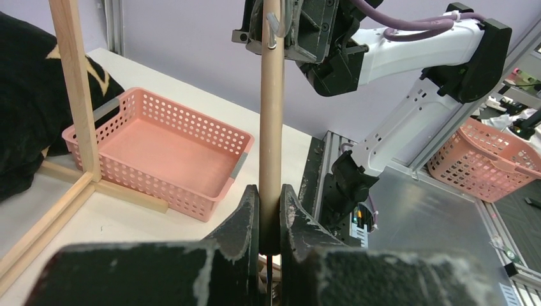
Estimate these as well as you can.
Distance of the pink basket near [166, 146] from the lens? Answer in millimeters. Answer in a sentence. The camera is separated from the pink basket near [166, 146] by 619 mm.
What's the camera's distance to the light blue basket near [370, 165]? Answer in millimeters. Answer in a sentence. There isn't a light blue basket in this view.
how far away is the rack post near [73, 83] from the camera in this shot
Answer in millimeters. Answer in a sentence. In this image, the depth of the rack post near [73, 83] is roughly 353 mm.
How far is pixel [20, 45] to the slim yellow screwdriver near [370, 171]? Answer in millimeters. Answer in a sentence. I don't see the slim yellow screwdriver anywhere in the frame.
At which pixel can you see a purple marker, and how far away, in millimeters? I can't tell, because I don't see any purple marker.
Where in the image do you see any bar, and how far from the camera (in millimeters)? [270, 115], 124 mm
